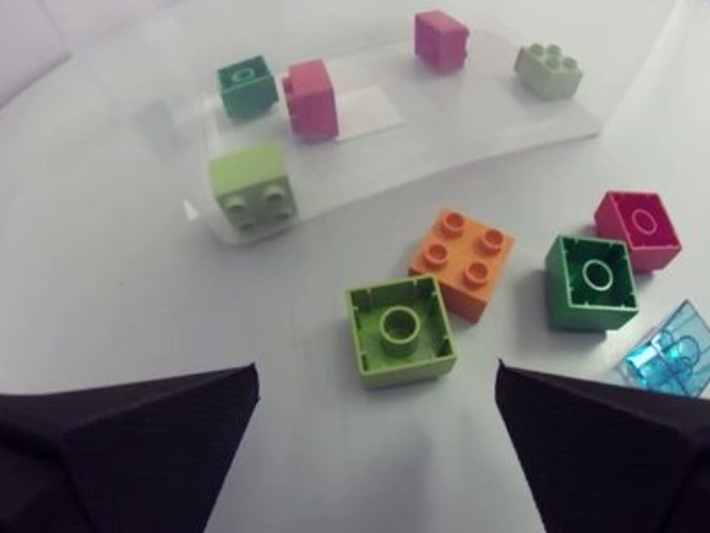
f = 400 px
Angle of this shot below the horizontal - 60°
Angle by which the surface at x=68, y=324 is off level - 0°
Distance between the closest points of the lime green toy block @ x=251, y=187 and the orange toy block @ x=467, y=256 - 54 mm
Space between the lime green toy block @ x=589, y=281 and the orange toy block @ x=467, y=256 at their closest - 15 mm
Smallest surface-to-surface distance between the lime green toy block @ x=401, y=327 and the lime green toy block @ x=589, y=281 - 41 mm
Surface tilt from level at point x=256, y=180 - 85°
